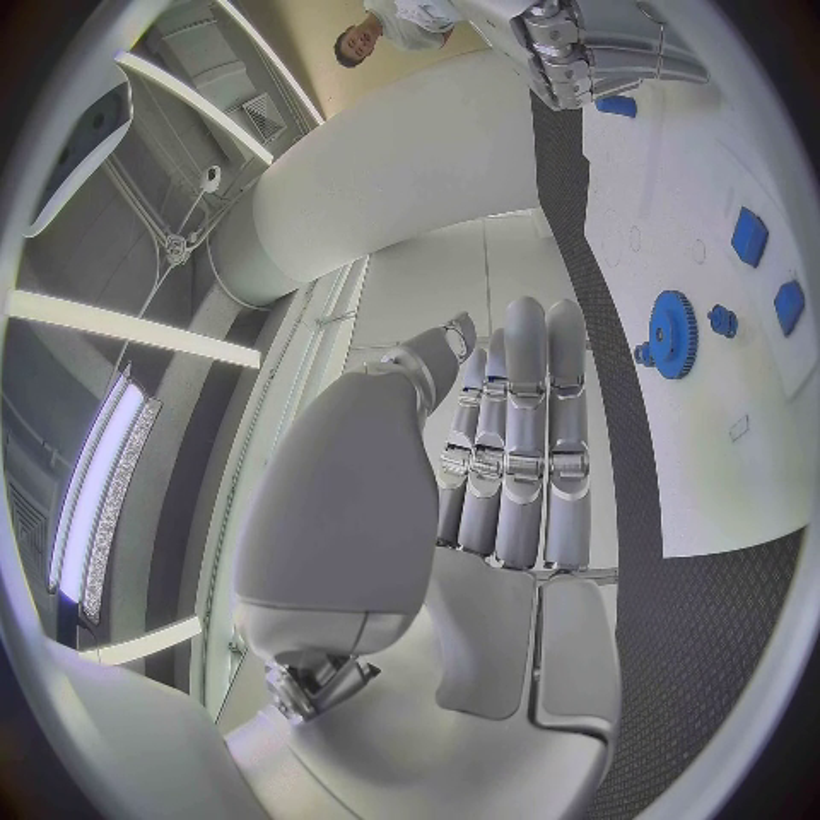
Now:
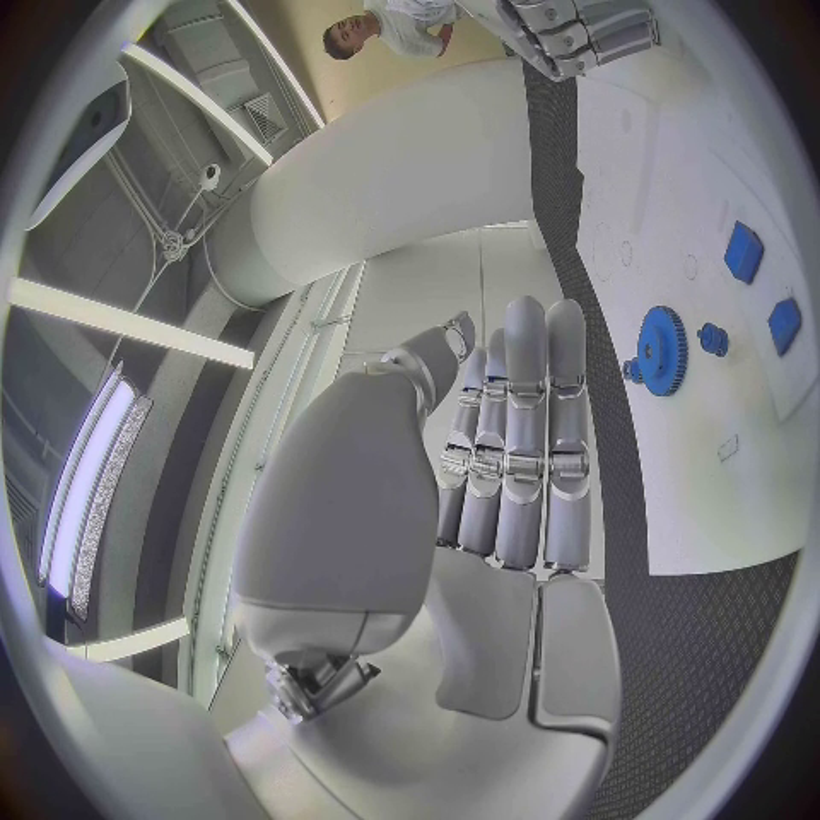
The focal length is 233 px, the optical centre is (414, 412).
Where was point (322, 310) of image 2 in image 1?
[327, 306]
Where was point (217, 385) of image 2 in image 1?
[225, 385]
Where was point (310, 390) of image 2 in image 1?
[317, 386]
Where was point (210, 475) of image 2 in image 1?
[220, 475]
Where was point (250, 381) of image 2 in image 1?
[257, 381]
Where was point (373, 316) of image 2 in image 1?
[379, 310]
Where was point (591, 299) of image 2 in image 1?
[600, 286]
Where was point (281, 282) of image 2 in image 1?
[285, 281]
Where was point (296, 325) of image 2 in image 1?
[301, 323]
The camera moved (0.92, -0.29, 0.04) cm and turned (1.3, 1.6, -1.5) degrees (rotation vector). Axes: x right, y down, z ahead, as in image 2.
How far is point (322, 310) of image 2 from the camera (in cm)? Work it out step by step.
In image 1: (327, 306)
Lens distortion: too large to triangulate
Depth by eye ≈ 185.0 cm
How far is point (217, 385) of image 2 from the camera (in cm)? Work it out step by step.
In image 1: (225, 385)
Lens distortion: too large to triangulate
Depth by eye ≈ 124.0 cm
